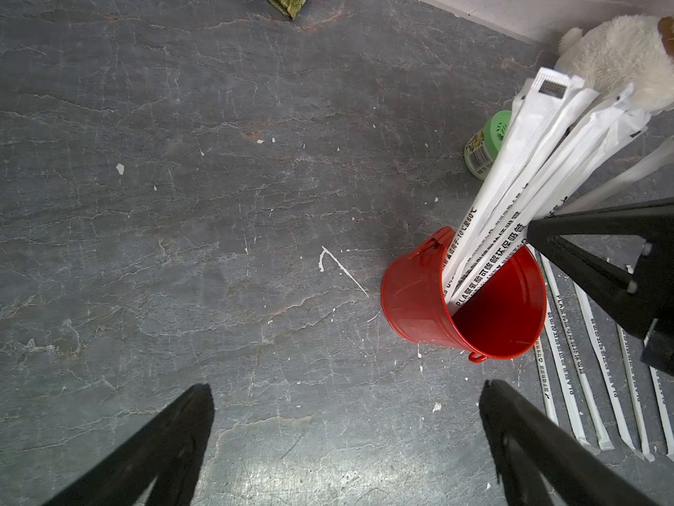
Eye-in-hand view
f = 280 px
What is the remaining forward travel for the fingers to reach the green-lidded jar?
29 centimeters.
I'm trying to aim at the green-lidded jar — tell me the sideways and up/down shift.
Right: 16 centimeters and up: 3 centimeters.
